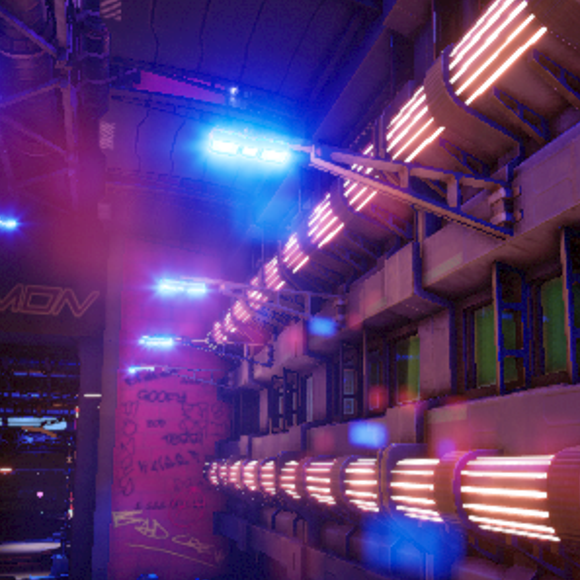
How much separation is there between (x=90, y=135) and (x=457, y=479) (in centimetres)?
2359

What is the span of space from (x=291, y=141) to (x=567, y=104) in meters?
3.05

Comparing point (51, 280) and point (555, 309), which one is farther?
point (51, 280)

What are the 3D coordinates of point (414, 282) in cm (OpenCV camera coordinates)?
(175, -7, 859)

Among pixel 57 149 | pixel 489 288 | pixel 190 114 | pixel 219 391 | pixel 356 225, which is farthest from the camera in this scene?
pixel 219 391

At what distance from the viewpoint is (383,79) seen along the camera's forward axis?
11949 millimetres

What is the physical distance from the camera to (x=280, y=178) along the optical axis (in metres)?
16.8

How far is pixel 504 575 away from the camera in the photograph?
657 centimetres

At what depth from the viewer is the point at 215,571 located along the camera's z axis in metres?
20.8

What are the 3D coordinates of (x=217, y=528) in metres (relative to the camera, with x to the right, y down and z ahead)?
(-2.47, 8.33, 21.07)

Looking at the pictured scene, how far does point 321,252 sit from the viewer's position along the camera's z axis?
1205 cm

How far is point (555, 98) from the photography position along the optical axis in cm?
678

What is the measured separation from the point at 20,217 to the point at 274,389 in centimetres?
1265

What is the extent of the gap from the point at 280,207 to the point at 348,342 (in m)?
6.92

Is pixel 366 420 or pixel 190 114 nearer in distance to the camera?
pixel 366 420

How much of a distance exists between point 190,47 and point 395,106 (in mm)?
5173

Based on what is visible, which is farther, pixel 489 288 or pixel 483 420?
pixel 489 288

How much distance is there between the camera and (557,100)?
267 inches

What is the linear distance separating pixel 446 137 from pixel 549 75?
177 centimetres

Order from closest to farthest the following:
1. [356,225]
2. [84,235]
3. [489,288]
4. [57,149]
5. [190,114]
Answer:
[489,288]
[356,225]
[190,114]
[57,149]
[84,235]

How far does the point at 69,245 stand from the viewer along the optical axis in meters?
24.5

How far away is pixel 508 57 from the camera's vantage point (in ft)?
21.6

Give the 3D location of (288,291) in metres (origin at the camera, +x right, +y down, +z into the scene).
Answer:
(0.01, 0.09, 11.13)
